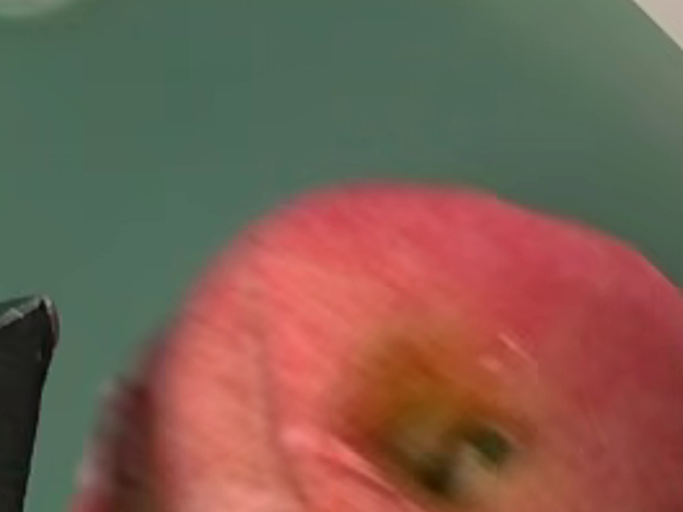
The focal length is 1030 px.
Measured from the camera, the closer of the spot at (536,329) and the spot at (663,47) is the spot at (536,329).
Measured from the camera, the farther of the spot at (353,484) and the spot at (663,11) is the spot at (663,11).
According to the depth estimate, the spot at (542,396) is 9 cm from the camera.
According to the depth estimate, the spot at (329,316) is 10 cm from the camera.
